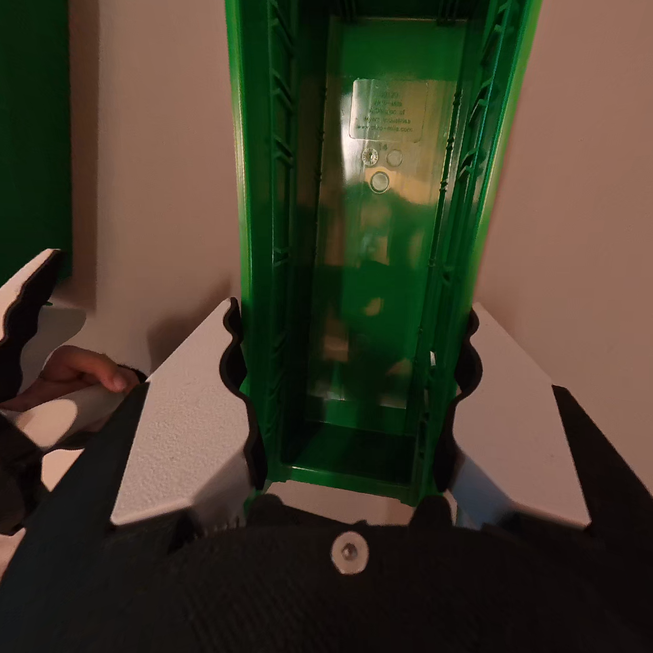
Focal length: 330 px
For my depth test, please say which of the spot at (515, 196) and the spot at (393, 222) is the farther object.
The spot at (515, 196).
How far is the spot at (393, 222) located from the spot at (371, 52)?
3.5 in.
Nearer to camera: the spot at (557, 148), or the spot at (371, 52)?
The spot at (371, 52).
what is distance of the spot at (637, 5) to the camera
7.3 in.
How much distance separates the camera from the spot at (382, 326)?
8.1 in.
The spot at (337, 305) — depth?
8.2 in.
